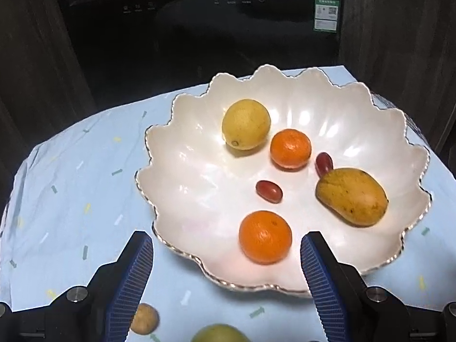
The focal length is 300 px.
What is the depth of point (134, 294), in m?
0.090
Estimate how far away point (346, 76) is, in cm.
43.4
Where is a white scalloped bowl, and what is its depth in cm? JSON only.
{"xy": [192, 180], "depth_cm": 31.3}
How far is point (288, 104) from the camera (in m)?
0.364
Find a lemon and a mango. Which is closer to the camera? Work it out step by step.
Lemon: at (245, 124), depth: about 31.7 cm
Mango: at (351, 195), depth: about 25.4 cm
Comparison: 25.4 < 31.7
Closer to the camera: mango
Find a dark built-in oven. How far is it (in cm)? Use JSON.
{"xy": [201, 25], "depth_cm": 52.5}
